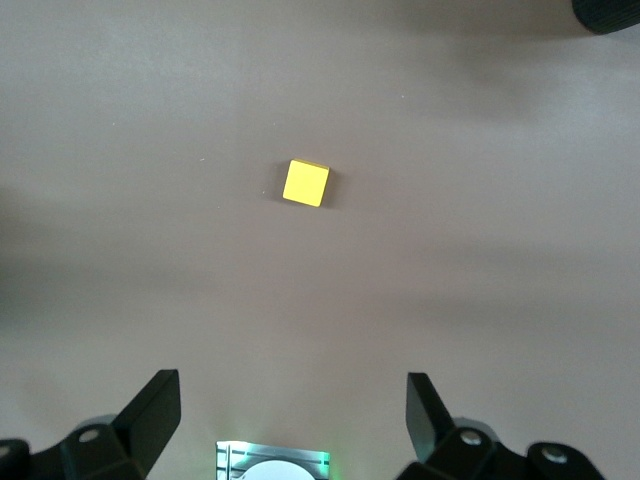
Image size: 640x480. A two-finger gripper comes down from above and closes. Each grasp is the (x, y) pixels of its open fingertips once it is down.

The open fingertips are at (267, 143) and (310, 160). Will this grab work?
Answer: No

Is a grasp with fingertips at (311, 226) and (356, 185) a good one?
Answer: No

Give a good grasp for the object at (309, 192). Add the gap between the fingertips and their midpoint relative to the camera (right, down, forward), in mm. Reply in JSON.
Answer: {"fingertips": [[282, 174], [332, 187]], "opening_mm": 70, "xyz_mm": [-20, -81, 523]}

